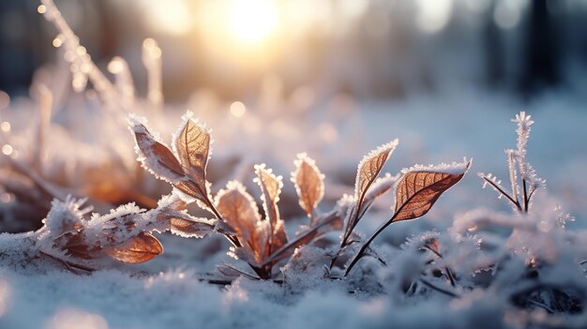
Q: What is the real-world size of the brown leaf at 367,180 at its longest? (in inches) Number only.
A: 2
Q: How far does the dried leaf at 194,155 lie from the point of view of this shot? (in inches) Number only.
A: 14
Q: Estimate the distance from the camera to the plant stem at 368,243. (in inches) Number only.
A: 13
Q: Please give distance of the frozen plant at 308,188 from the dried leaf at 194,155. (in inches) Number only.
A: 2
